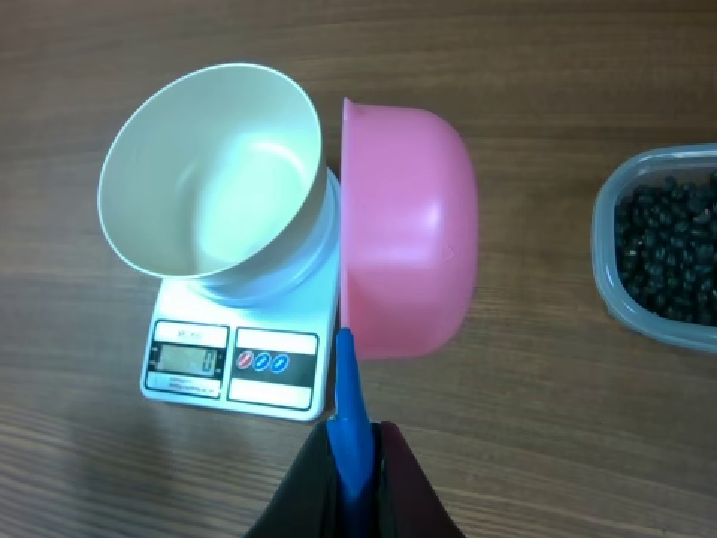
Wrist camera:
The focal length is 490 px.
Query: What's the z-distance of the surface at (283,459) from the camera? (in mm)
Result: 352
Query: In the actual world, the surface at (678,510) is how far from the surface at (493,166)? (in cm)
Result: 26
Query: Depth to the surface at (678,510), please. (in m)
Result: 0.28
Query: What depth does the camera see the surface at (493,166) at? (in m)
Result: 0.39
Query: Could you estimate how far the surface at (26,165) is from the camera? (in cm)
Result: 52
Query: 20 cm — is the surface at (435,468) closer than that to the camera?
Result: No
